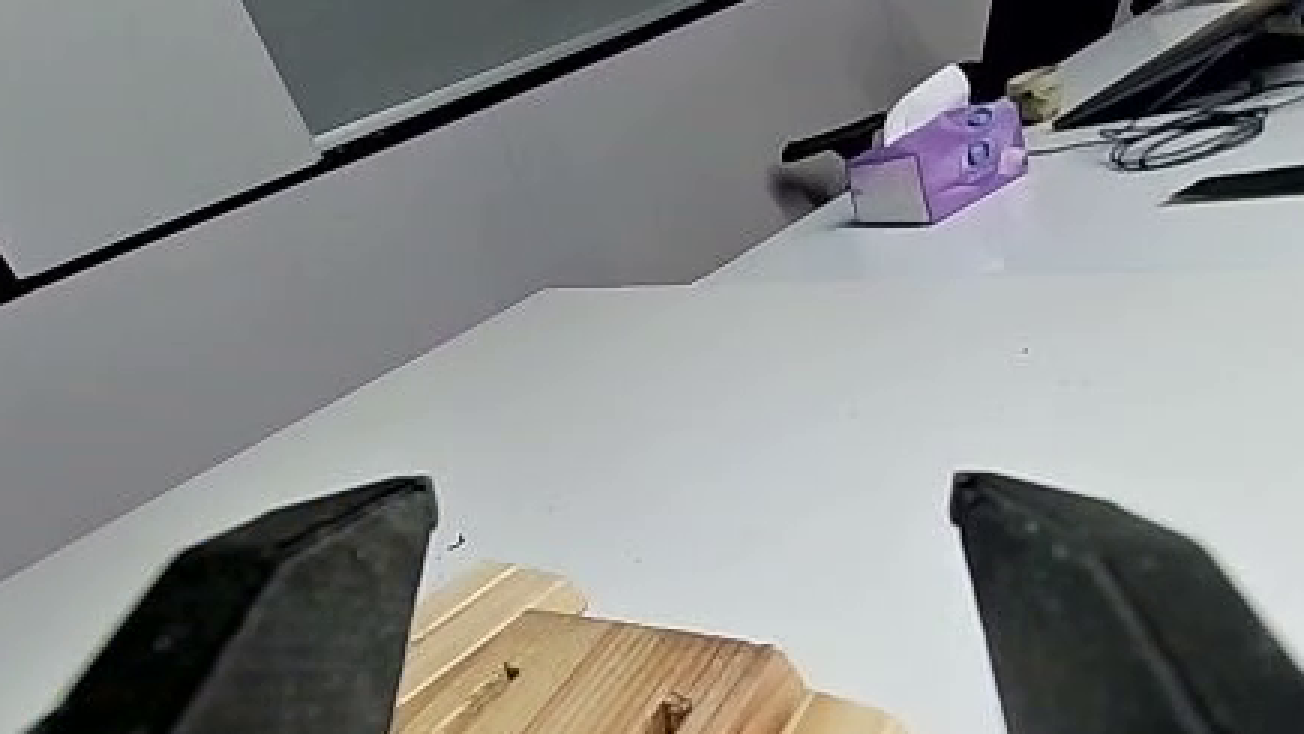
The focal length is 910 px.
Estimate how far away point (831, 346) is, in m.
0.581
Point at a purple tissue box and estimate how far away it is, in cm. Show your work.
Pixel: (951, 163)
Endpoints: (854, 211), (1020, 128)
Size in pixels = √((1020 - 854)² + (211 - 128)²) = 186 px
Real size ≈ 14.6 cm
Depth = focal length · real size / size in pixels = 910 · 14.6 / 186 = 71.4 cm
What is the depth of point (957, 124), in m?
0.727
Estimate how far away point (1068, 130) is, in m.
0.819
